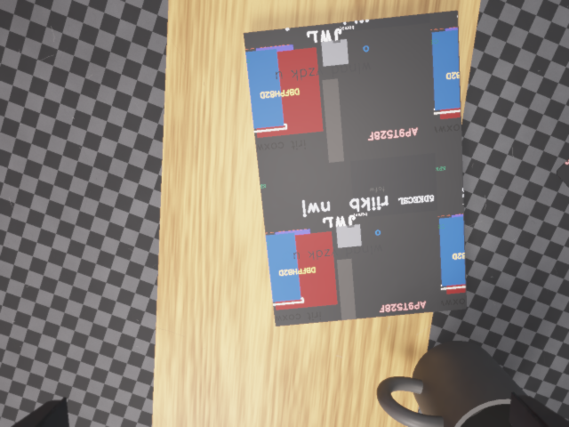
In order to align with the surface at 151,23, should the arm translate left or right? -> left
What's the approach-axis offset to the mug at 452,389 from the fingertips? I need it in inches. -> 6.9in
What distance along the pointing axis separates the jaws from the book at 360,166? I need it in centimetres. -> 21.2cm
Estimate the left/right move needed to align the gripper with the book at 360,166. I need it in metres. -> right by 0.050m
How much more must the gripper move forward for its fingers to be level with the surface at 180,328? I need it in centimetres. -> 22.6cm
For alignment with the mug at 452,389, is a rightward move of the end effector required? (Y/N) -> Y
